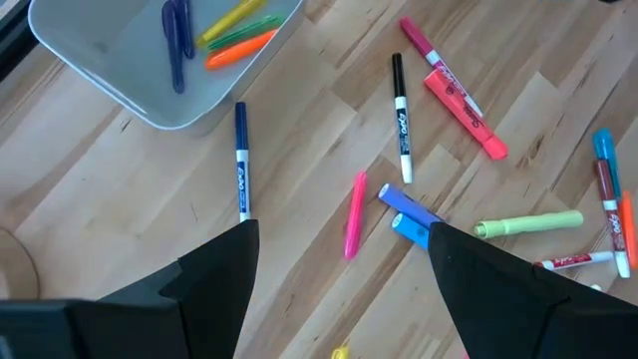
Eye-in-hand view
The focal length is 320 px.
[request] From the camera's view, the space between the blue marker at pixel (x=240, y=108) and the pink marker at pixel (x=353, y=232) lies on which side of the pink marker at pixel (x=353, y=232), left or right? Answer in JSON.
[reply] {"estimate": "left"}
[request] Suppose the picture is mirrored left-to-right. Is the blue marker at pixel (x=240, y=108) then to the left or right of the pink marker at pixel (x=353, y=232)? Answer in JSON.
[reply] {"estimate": "right"}
